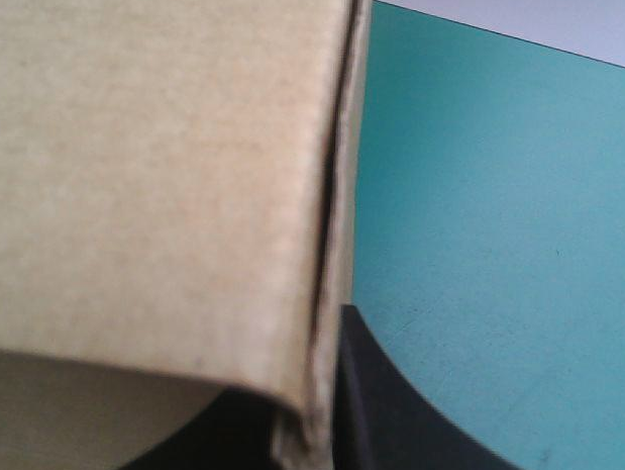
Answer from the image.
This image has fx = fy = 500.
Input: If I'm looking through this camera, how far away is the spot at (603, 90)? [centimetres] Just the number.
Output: 45.6
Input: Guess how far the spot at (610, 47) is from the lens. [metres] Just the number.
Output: 0.481
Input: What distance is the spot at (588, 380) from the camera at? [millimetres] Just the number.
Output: 339
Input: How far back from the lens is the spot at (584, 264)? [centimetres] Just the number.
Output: 37.8
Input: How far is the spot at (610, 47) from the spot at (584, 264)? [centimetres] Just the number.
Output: 24.5
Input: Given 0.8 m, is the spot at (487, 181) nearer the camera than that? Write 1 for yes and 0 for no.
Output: 1
